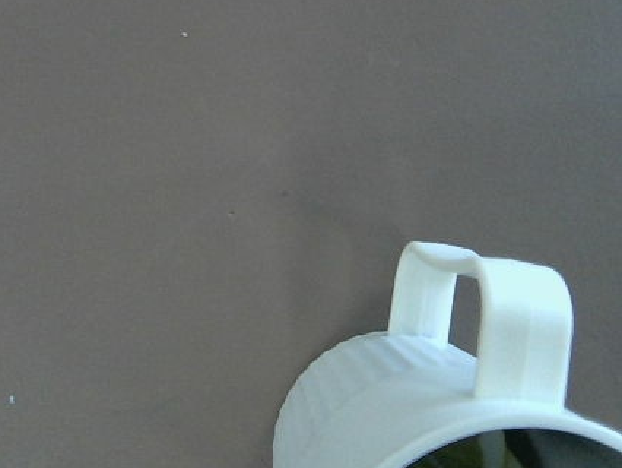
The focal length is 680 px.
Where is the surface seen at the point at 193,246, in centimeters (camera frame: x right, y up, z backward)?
(-3.8, -0.4, -21.7)

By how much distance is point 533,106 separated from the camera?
229mm

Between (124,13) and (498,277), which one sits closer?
(498,277)

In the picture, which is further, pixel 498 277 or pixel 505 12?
pixel 505 12

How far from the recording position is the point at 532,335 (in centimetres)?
14.6

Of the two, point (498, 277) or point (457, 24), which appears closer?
point (498, 277)

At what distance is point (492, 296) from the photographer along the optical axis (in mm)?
145

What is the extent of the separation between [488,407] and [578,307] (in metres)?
0.10

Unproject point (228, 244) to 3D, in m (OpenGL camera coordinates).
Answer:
(-0.027, -0.004, -0.218)

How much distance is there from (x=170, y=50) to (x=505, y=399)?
5.63 inches

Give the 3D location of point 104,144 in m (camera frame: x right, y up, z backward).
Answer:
(-0.066, 0.029, -0.212)

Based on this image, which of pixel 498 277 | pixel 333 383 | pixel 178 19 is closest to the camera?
pixel 498 277

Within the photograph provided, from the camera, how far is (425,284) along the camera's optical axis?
0.698ft

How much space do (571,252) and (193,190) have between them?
126 millimetres

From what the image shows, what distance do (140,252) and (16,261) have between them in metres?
0.04

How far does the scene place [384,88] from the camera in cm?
22.3

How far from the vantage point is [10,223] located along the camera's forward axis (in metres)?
0.21

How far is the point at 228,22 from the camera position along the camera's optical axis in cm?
21.6

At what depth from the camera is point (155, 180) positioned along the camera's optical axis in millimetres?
215

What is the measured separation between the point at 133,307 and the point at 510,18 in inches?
6.11

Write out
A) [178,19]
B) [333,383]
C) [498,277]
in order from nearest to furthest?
[498,277] < [333,383] < [178,19]

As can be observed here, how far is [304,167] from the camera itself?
221 mm

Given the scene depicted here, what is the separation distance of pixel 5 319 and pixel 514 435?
0.518 feet
